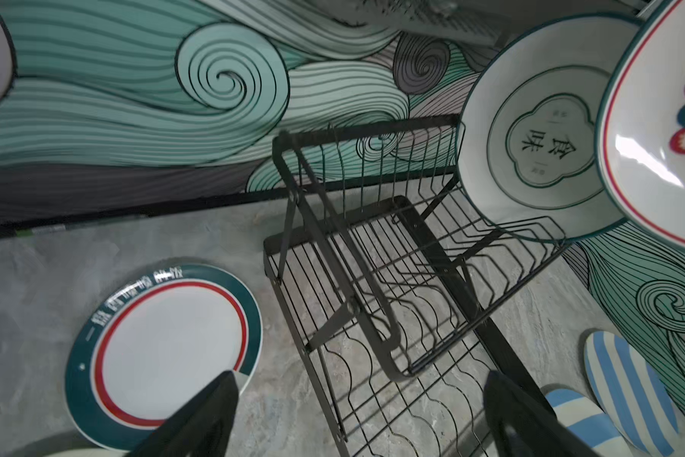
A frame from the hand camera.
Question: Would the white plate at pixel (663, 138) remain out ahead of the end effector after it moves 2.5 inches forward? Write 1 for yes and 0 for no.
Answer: 1

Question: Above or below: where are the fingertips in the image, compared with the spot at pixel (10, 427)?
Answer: above

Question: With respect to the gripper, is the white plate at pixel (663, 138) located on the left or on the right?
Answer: right

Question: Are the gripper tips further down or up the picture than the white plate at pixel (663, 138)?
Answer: down

